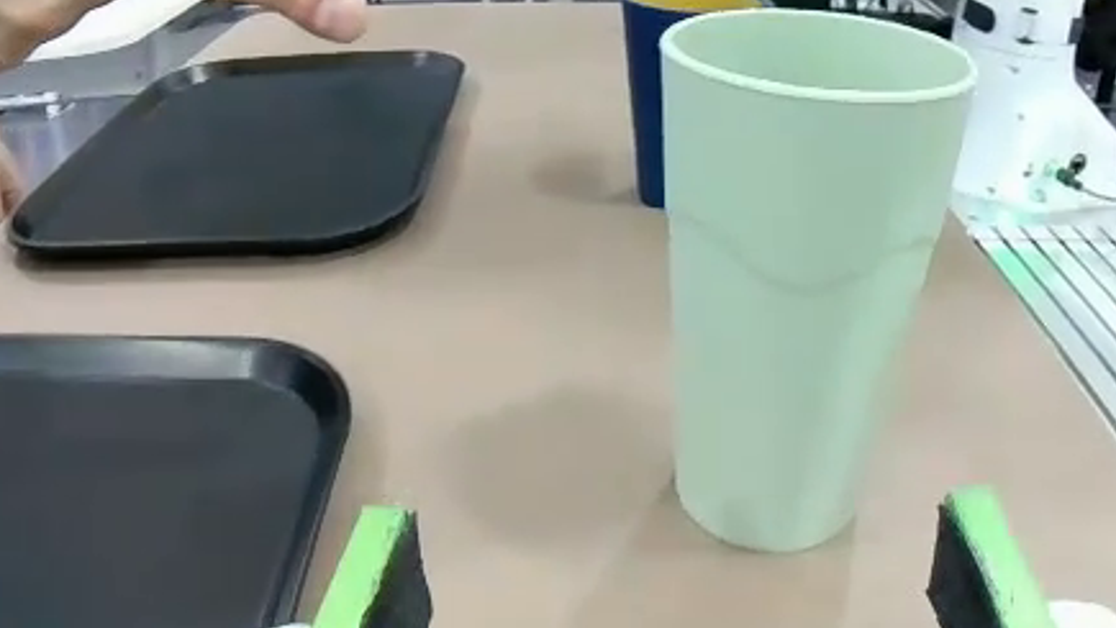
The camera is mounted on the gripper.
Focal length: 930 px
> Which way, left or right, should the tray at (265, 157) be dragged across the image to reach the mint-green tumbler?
right
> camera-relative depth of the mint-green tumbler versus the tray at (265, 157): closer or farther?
closer
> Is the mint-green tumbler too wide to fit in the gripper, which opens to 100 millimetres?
no
